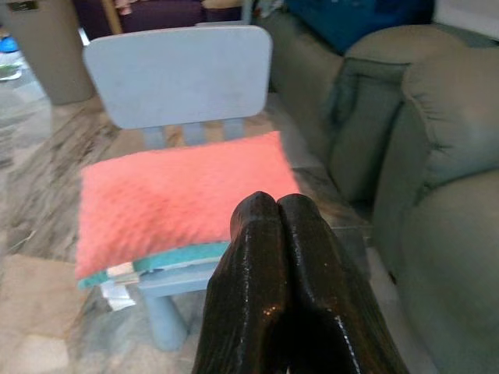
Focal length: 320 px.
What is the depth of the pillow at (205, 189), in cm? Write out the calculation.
Physical span ≈ 41.0 cm
Edge pixels: (78, 223), (290, 168)
Span in the image = √((290 - 78)² + (223 - 168)²) = 219 px
Depth = focal length · physical span / span in the image = 320 · 41.0 / 219 = 59.9 cm
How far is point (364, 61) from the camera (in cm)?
79.3
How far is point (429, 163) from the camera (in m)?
0.593
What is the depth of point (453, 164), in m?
0.562
